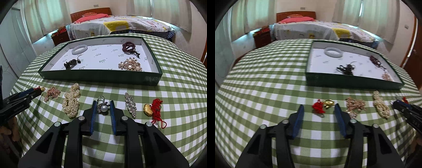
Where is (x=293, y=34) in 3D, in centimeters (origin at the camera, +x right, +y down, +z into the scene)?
(-33.3, -66.8, 82.5)

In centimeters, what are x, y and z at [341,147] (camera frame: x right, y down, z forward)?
(3.2, 9.0, 8.8)

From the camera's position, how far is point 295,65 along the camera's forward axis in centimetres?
21.0

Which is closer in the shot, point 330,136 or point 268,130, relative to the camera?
point 268,130

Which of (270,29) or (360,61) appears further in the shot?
(270,29)

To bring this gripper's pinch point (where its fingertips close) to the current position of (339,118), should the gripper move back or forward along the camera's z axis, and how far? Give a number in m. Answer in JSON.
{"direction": "back", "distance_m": 0.038}

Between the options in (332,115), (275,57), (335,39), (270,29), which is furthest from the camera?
(270,29)

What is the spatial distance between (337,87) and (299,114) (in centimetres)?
10.3

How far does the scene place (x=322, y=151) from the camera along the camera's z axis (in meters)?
0.084

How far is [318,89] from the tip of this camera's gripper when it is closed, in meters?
0.040

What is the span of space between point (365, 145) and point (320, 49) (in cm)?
33.2

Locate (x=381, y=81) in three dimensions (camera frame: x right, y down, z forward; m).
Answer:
(0.148, -0.011, 0.148)

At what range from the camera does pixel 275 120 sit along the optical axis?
0.352 feet

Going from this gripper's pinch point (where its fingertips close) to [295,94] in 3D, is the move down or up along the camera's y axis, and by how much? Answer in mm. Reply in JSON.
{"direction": "up", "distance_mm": 18}

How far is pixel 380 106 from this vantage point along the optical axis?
127 mm

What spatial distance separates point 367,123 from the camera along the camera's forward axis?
11.4 cm

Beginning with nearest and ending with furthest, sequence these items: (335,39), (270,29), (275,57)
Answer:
(275,57) → (335,39) → (270,29)

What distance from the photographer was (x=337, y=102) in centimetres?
14.2

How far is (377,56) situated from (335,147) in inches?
16.50

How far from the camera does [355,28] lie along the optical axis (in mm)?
1205

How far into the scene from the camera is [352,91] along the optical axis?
0.163 metres

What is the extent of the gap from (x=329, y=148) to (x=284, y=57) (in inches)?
10.84

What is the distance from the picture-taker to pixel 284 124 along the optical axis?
70 millimetres

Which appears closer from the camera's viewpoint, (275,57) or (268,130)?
(268,130)

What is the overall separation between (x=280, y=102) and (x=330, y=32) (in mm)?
563

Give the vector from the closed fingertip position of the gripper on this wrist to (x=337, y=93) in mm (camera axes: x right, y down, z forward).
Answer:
(36, -20, 25)

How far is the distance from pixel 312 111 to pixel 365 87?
133mm
